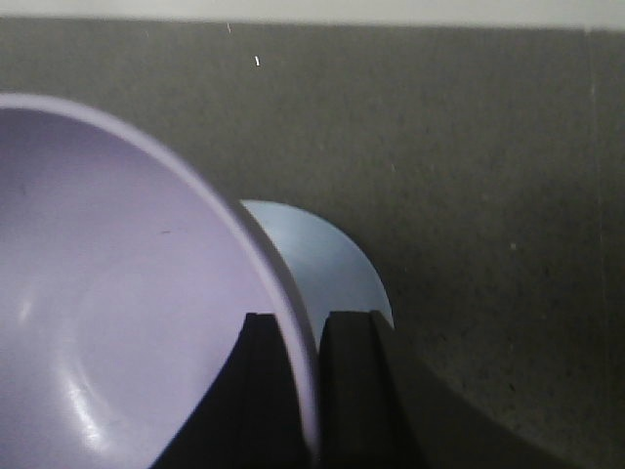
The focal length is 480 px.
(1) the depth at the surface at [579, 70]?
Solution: 447 mm
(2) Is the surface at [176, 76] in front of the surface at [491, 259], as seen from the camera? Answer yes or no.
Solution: no
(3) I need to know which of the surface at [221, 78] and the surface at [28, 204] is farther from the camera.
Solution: the surface at [221, 78]
